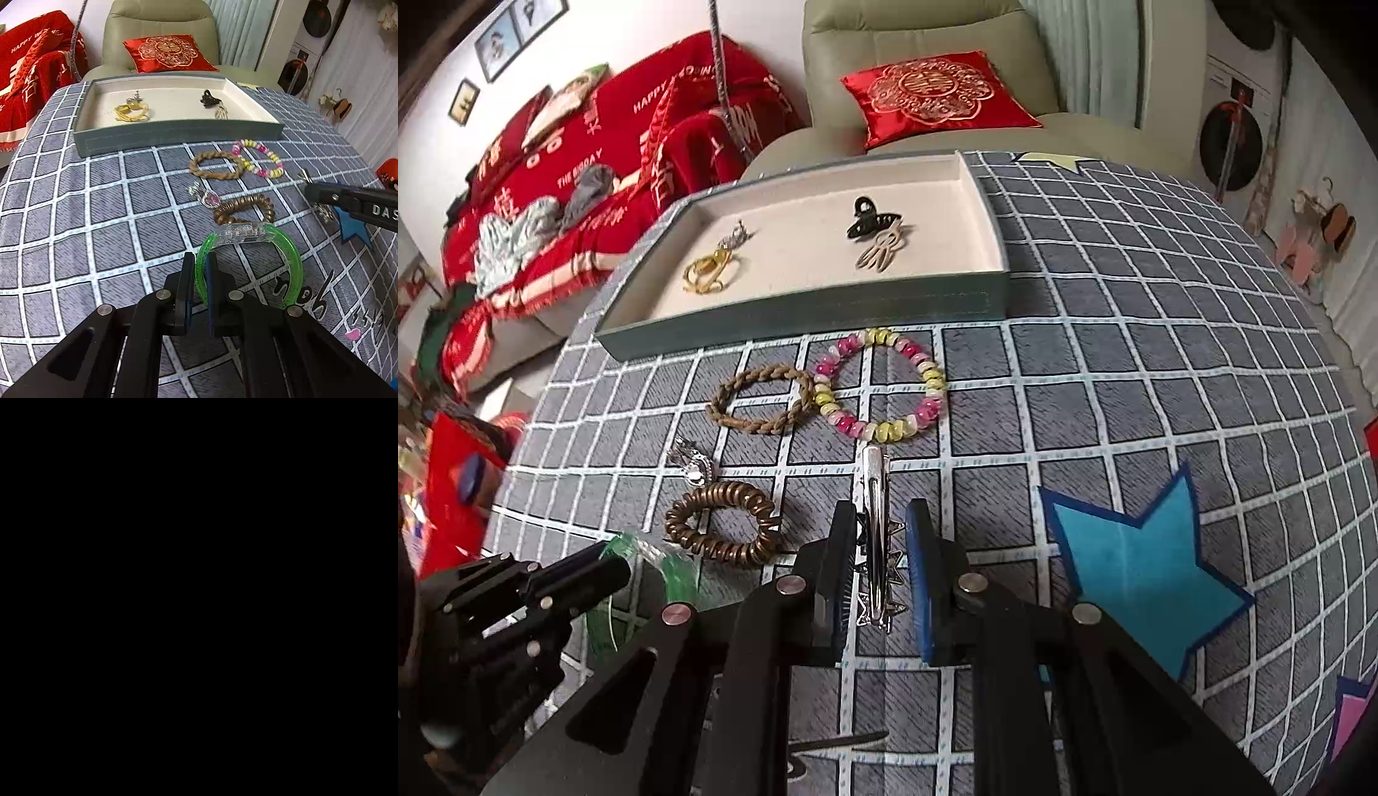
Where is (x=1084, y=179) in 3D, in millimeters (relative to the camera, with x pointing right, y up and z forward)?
(223, 259, 302)

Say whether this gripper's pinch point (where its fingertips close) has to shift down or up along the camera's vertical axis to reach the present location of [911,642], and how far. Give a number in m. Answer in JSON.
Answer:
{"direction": "down", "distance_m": 0.051}

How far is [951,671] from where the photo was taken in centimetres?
12.0

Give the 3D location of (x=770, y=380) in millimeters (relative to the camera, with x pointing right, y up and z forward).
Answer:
(-61, 22, 210)

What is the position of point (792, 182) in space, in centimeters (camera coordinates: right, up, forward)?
(-8.6, 23.8, 31.9)

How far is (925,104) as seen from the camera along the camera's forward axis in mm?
632

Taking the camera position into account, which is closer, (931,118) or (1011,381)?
(1011,381)

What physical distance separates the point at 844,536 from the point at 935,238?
23.4 cm

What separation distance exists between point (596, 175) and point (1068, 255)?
1.666m

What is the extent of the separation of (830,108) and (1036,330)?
1.095 meters

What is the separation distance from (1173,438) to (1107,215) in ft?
0.766

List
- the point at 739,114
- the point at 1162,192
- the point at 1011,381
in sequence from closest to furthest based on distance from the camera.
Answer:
the point at 1011,381
the point at 1162,192
the point at 739,114

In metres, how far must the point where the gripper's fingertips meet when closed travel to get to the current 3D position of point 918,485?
0.039

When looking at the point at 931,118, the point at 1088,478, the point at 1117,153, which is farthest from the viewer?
the point at 931,118

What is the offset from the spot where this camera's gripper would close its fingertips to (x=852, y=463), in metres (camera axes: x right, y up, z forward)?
(-0.013, 0.016, 0.045)

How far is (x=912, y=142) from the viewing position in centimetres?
63.3

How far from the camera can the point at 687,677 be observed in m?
0.053

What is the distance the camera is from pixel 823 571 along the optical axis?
84 millimetres

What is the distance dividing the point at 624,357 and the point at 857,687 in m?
0.273

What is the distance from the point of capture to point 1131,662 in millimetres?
48

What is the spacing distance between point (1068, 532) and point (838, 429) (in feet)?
0.379

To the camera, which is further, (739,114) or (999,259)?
(739,114)

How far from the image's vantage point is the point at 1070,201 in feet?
0.903

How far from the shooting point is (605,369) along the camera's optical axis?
253 millimetres

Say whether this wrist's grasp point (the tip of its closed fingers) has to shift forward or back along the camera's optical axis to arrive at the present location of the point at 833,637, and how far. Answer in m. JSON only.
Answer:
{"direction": "back", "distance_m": 0.062}

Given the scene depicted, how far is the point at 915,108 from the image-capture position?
2.084 feet
